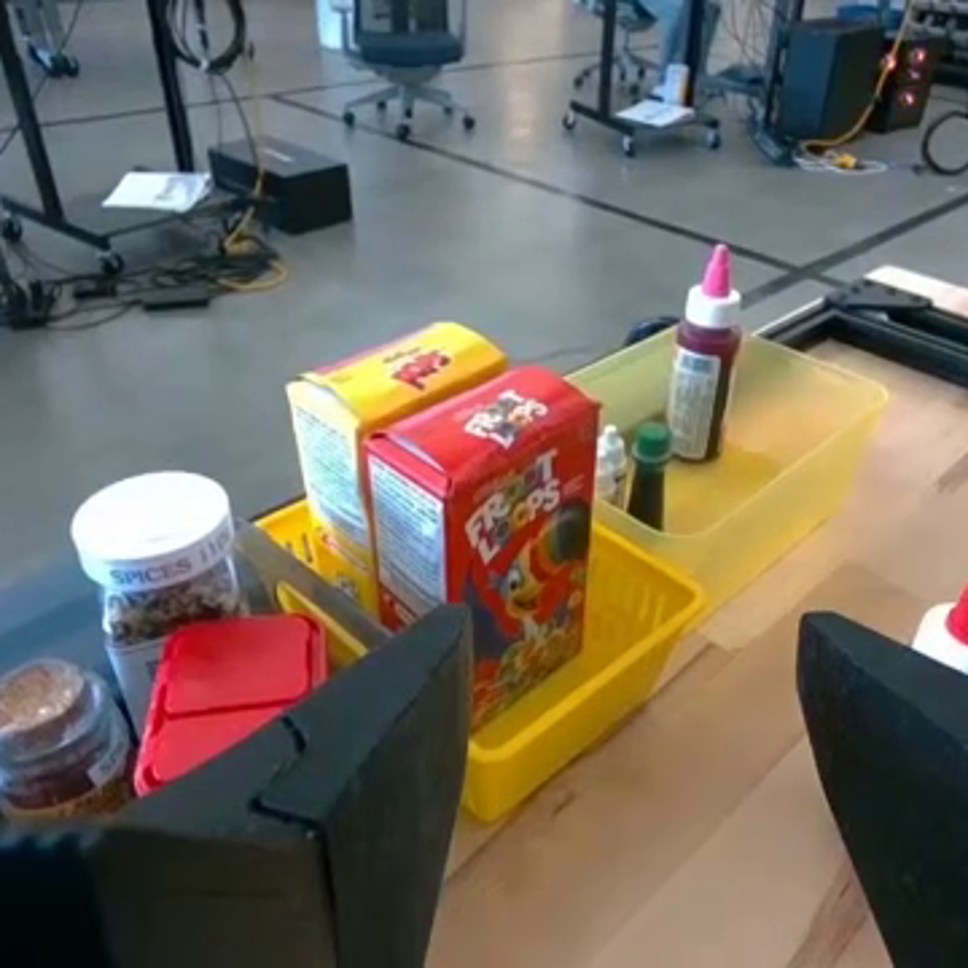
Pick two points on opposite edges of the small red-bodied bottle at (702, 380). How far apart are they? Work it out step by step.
Physical span ≈ 11.8 cm
Opposite edges: (694, 461), (718, 244)
Span in pixels = sqrt((718 - 694)^2 + (461 - 244)^2) = 218 px
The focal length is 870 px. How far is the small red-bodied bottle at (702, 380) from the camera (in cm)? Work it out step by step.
Distance from the camera = focal length * physical span / span in pixels = 870 * 11.8 / 218 = 47.1 cm
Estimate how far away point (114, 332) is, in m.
2.476
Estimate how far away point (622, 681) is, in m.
0.307
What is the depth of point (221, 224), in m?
2.962
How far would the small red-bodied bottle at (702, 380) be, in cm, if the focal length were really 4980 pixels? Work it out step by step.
Distance from the camera = focal length * physical span / span in pixels = 4980 * 11.8 / 218 = 269.6 cm
